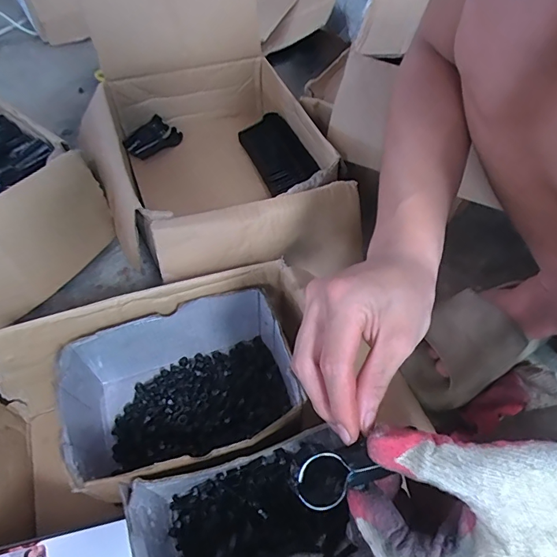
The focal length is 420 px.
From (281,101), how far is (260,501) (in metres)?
0.606

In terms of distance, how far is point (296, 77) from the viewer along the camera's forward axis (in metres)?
0.994

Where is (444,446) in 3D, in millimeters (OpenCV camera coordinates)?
(90, 91, 221)

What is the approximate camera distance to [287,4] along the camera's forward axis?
1.004 meters

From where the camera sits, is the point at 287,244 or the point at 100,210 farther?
the point at 100,210

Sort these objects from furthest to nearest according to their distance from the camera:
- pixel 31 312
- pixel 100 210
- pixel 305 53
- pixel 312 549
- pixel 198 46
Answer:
pixel 305 53 → pixel 198 46 → pixel 100 210 → pixel 31 312 → pixel 312 549

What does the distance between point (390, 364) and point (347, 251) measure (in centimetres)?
31.3

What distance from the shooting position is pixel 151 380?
0.489 meters

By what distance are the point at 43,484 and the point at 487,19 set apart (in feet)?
1.821

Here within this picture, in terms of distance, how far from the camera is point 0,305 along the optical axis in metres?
0.552

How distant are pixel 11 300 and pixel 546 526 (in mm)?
609

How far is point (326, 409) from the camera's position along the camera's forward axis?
0.843 ft

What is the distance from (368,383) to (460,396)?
258 millimetres

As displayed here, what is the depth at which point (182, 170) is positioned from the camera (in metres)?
0.732

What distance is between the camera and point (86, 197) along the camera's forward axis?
1.988 ft

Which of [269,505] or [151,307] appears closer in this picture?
[269,505]

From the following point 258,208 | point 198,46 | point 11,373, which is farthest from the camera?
point 198,46

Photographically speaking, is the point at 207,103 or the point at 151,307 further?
the point at 207,103

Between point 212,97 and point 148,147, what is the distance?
6.02 inches

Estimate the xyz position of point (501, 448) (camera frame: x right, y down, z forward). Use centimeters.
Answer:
(11.6, 8.8, 21.1)

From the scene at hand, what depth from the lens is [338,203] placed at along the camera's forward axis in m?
0.533

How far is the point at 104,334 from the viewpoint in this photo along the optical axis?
16.47 inches

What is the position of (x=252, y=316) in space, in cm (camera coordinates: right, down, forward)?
(-2.9, 4.4, 48.7)
